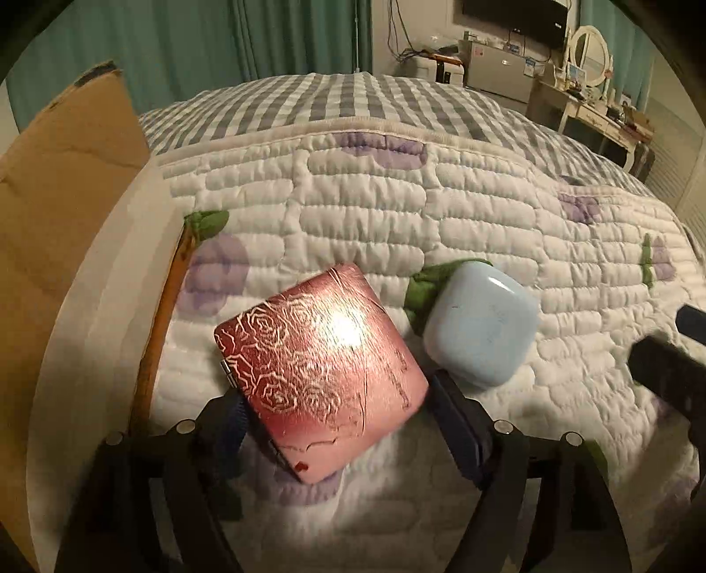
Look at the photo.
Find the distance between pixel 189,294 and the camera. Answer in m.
0.112
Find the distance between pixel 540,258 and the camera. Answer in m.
0.112
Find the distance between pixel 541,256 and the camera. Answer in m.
0.112
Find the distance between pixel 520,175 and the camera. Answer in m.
0.111
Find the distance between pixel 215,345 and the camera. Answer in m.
0.106
